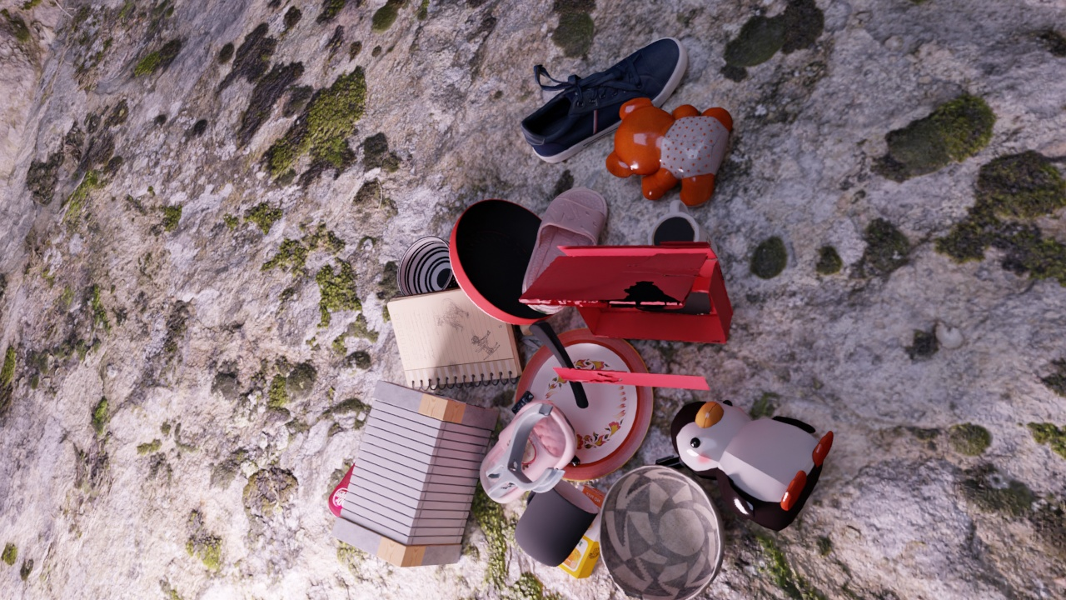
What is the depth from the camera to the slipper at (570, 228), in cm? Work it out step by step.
Opposite edges: (586, 188), (538, 311)
Physical size across the line of sight ≈ 20.1 cm
Size in the image = sqrt((586 - 538)^2 + (311 - 188)^2) = 132 px
Focal length ≈ 760 px
Distance = focal length * physical size / size in the image = 760 * 20.1 / 132 = 115.7 cm
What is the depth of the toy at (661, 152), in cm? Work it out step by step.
Opposite edges: (614, 134), (722, 162)
Physical size across the line of sight ≈ 16.9 cm
Size in the image = sqrt((722 - 614)^2 + (162 - 134)^2) = 112 px
Distance = focal length * physical size / size in the image = 760 * 16.9 / 112 = 114.7 cm
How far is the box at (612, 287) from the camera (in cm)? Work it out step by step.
Opposite edges: (518, 298), (732, 308)
Physical size across the line of sight ≈ 28.0 cm
Size in the image = sqrt((732 - 518)^2 + (308 - 298)^2) = 214 px
Distance = focal length * physical size / size in the image = 760 * 28.0 / 214 = 99.4 cm
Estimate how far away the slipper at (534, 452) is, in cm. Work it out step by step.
Opposite edges: (563, 413), (491, 499)
Physical size across the line of sight ≈ 16.6 cm
Size in the image = sqrt((563 - 491)^2 + (499 - 413)^2) = 112 px
Distance = focal length * physical size / size in the image = 760 * 16.6 / 112 = 112.6 cm
